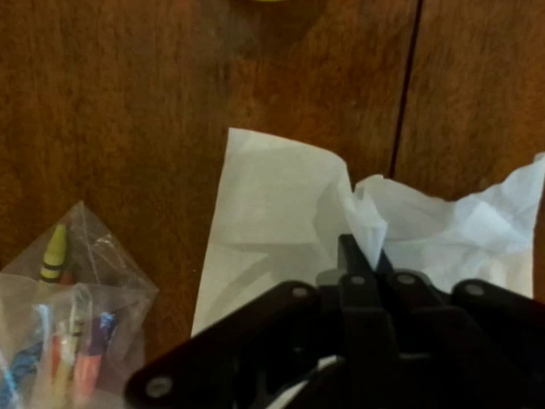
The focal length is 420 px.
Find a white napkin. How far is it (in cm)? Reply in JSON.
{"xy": [289, 205], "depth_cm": 18.7}
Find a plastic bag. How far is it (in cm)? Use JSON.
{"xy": [31, 341], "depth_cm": 14.6}
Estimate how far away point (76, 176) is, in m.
0.183
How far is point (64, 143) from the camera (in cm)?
17.8
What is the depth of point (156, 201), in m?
0.187
